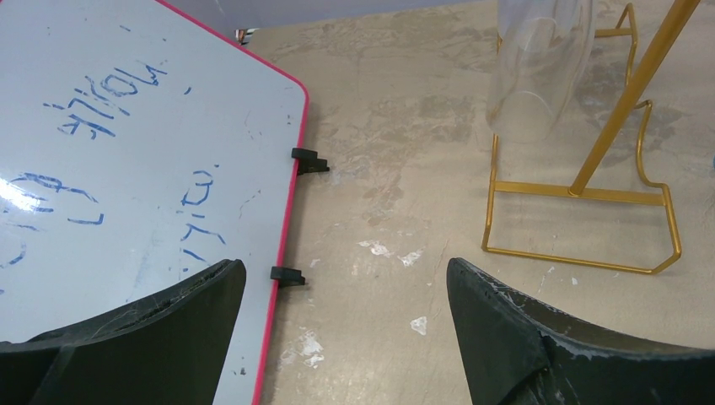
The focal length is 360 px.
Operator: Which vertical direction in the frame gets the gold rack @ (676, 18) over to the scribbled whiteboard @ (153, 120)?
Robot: Down.
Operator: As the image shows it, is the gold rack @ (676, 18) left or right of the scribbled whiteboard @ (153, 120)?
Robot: Right.
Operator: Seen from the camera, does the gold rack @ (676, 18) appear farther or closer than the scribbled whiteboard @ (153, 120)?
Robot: Closer.
